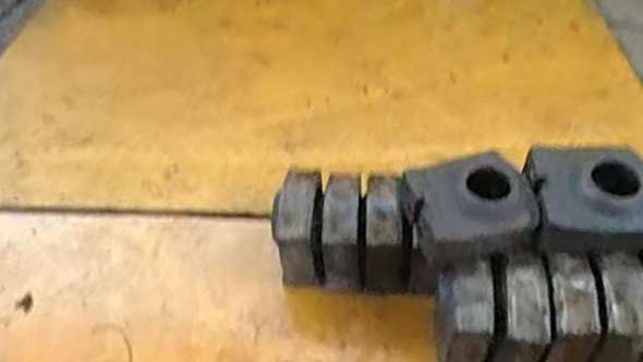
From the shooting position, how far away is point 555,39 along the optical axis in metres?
1.69

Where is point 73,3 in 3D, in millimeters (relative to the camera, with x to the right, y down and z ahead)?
(-829, -592, 2034)

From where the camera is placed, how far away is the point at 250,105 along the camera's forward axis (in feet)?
5.20

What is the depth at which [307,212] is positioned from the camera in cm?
106.8

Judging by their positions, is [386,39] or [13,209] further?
[386,39]

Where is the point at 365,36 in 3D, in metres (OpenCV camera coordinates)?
(0.129, -0.422, 1.776)

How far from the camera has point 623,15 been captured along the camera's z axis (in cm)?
173.2

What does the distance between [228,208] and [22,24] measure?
121.7 cm

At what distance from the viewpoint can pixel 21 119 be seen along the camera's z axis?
1.59 meters

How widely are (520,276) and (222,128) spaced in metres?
0.85

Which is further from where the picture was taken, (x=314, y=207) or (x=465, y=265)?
(x=314, y=207)

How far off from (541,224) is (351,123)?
64.5 centimetres

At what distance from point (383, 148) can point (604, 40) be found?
2.400ft

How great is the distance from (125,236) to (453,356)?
0.75 m

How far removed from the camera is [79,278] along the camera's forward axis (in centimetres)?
124.8

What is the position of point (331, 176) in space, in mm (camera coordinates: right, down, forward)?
(19, -9, 1128)

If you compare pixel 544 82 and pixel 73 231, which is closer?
pixel 73 231

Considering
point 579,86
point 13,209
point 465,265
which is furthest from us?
point 579,86

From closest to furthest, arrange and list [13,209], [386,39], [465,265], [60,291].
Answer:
[465,265] < [60,291] < [13,209] < [386,39]

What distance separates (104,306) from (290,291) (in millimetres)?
372

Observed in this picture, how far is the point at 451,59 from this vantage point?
1.67 metres

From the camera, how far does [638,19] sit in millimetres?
1711

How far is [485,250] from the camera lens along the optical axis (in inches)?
36.71
